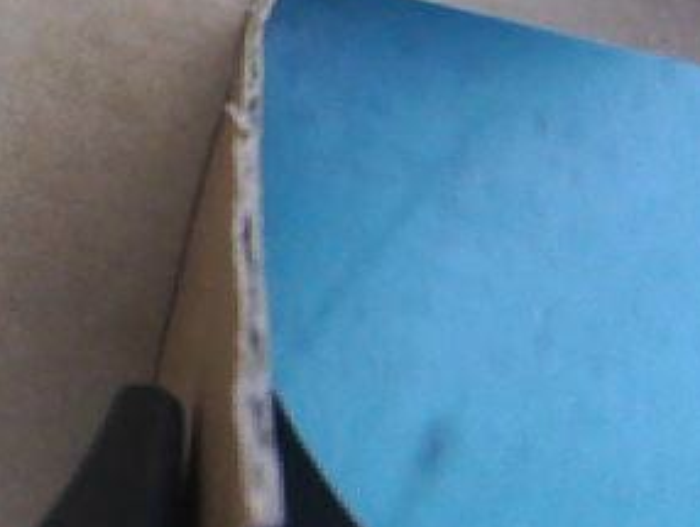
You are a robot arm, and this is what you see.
Depth to the surface at <223, 18>, please. Use cm. A rough figure will do. Reply in plain English.
Answer:
The camera sees the surface at <223, 18> at a depth of 20 centimeters.
How far back from the lens is the surface at <3, 96> (cm)? A rough figure will do. Reply in plain English.
Answer:
The surface at <3, 96> sits 20 centimeters from the camera.
Determine the distance from the surface at <363, 175> to the surface at <223, 18>. Use cm. A rough figure will do. Reply in plain English.
Answer:
As the crow flies, the surface at <363, 175> to the surface at <223, 18> is 4 centimeters.
i need the depth for the surface at <363, 175>
Use cm. A rough figure will do. Reply in plain English.
Answer:
In this image, the depth of the surface at <363, 175> is roughly 21 centimeters.
I need to know if the surface at <326, 74> is closer than 10 centimeters to the camera. Write 1 for yes and 0 for no.
Answer:
0
Along the viewing direction, how far away is the surface at <390, 136> (cm)? A rough figure will do. Reply in plain English.
Answer:
Relative to the camera, the surface at <390, 136> sits at a depth of 21 centimeters.
the depth at the surface at <630, 163> (cm)? A rough figure will do. Reply in plain English.
Answer:
The z-distance from the camera to the surface at <630, 163> is 22 centimeters.
